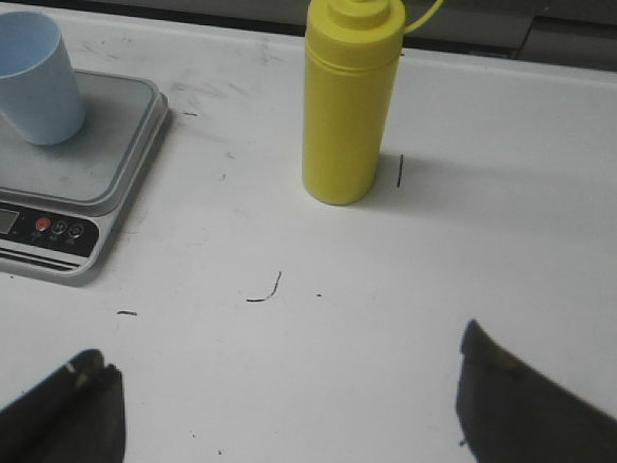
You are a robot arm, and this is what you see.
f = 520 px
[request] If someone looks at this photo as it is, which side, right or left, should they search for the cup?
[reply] left
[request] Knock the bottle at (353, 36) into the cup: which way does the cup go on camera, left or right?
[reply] left
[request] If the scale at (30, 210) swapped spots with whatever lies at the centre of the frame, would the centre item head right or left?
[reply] left
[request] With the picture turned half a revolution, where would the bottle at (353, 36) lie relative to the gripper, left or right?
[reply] left
